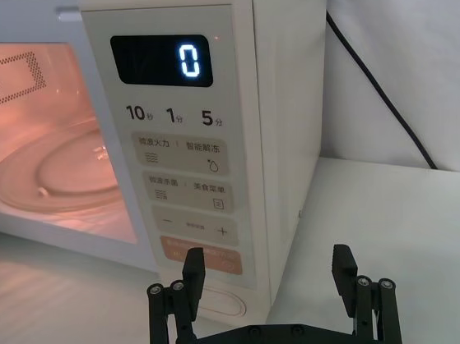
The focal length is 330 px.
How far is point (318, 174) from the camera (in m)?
0.455
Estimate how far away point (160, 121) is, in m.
0.172
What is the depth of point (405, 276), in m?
0.299
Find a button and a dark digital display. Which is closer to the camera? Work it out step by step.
Button: at (183, 222), depth ≈ 20.8 cm
Dark digital display: at (153, 60), depth ≈ 15.5 cm
Compare the depths: 15.5 < 20.8
Closer: dark digital display
